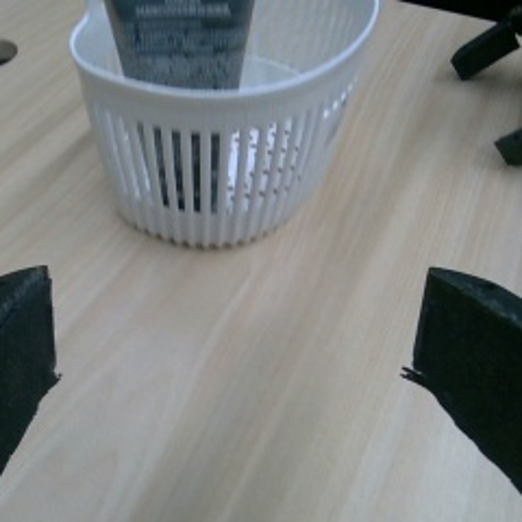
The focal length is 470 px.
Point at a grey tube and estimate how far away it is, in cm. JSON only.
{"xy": [179, 38], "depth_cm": 18.1}
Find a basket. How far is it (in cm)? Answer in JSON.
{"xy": [222, 164], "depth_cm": 20.3}
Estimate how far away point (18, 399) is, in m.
0.081
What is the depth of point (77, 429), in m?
0.202
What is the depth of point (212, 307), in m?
0.238
